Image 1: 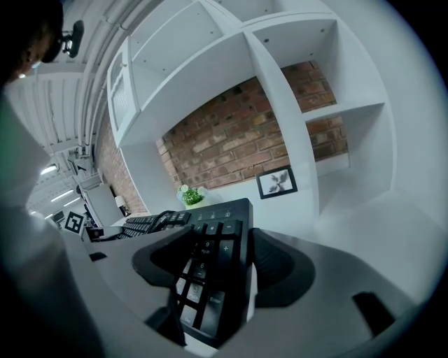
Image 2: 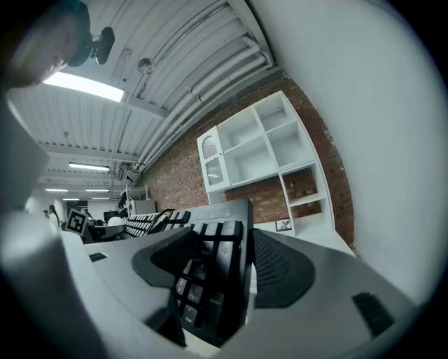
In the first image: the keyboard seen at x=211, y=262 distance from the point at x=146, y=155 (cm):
68.9
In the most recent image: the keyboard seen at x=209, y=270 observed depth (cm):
7.9
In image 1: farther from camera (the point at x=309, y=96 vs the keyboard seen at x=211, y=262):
point at x=309, y=96
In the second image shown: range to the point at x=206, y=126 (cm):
159.3
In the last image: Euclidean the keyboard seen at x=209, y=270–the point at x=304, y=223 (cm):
103.1
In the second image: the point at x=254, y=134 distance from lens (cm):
106.8
